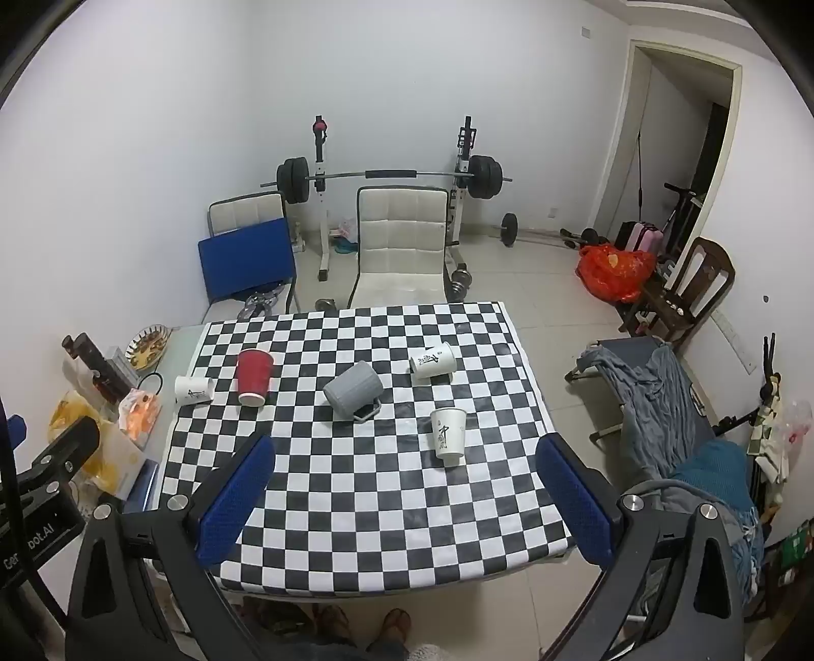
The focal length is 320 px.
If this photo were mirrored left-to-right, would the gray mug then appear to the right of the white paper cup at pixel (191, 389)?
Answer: No.
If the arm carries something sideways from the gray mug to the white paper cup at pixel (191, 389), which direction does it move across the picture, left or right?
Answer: Left.
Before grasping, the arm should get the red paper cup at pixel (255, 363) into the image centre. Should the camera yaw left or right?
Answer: Left.
